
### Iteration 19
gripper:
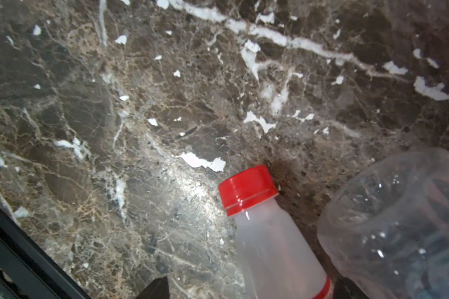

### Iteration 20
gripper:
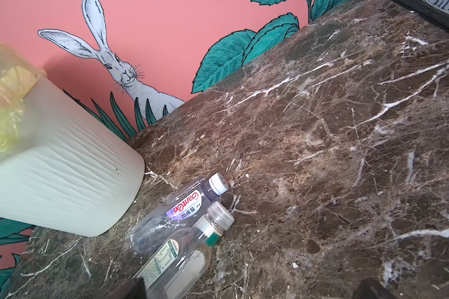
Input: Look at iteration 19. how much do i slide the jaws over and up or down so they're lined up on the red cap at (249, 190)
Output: Right: 0.0 inches, up: 1.2 inches
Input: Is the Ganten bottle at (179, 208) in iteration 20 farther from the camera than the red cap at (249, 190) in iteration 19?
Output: Yes
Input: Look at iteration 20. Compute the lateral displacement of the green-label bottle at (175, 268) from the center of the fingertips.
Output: Left: 3.7 inches
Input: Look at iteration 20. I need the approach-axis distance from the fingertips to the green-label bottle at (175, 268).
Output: 5.2 inches
